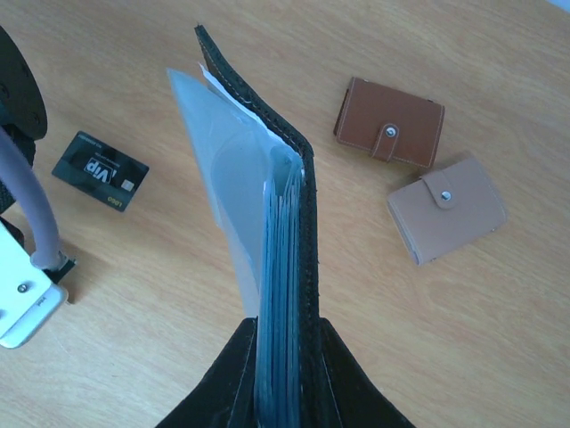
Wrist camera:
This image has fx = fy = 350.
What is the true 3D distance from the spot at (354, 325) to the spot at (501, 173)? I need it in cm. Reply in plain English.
Looks like 23.0 cm.
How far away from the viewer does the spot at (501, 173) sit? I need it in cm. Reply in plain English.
The camera is 37.7 cm from the spot at (501, 173).
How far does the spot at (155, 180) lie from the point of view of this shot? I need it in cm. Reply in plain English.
Somewhere near 35.7 cm.
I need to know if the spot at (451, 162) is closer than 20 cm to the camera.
no
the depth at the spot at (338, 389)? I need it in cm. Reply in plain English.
It's 5.7 cm away.
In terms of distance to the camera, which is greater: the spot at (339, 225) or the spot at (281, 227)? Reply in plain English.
The spot at (339, 225) sits farther back.
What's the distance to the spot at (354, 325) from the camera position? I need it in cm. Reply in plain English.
The spot at (354, 325) sits about 34.7 cm away.
